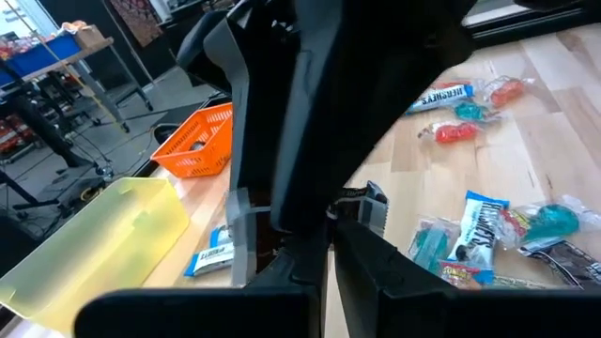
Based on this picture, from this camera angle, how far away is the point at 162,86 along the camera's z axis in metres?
4.744

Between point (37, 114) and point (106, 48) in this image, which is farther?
point (106, 48)

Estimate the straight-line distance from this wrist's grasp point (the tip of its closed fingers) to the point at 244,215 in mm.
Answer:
31

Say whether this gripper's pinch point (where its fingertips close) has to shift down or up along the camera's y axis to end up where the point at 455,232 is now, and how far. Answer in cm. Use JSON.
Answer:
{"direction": "down", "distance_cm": 3.1}

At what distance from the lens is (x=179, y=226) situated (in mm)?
387

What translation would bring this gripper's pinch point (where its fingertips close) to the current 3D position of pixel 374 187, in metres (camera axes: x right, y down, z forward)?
(0.016, -0.013, 0.002)

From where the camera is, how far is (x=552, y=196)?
25.2 cm

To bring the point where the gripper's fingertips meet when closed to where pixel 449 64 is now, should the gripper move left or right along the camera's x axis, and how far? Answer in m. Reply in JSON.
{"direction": "right", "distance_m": 0.034}

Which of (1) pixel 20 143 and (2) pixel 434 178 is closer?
(2) pixel 434 178

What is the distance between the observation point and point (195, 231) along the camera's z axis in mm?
388

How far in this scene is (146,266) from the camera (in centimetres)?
34.9

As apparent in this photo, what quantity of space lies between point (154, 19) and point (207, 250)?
5.648 meters

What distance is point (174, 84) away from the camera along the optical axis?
4624mm

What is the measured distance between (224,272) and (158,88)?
201.48 inches

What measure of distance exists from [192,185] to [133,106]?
15.181 feet

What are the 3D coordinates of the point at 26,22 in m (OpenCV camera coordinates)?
(-3.211, -1.738, 3.507)

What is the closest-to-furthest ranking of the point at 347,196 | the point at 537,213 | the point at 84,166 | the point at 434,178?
the point at 347,196 < the point at 537,213 < the point at 434,178 < the point at 84,166

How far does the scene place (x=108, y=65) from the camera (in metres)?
3.815

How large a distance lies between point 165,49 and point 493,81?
18.462ft

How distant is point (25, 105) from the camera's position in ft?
8.786

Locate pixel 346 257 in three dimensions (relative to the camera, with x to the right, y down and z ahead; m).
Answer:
(0.012, 0.023, 0.082)

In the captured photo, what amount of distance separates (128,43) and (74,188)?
257.0 centimetres

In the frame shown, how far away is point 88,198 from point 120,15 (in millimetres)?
3129

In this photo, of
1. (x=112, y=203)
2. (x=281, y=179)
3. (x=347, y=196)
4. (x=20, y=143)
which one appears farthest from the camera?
(x=20, y=143)

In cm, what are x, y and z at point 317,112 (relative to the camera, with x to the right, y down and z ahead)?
(0.4, -1.6, 8.0)

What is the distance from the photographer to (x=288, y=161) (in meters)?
0.084
